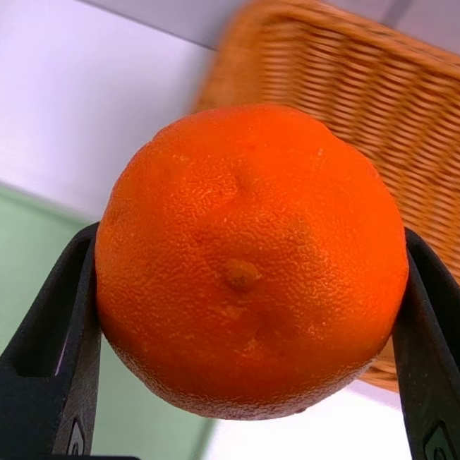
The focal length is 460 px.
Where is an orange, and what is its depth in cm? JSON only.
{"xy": [251, 255], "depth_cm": 8.1}
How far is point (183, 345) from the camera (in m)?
0.086
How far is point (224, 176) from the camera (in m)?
0.085
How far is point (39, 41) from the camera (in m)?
0.361
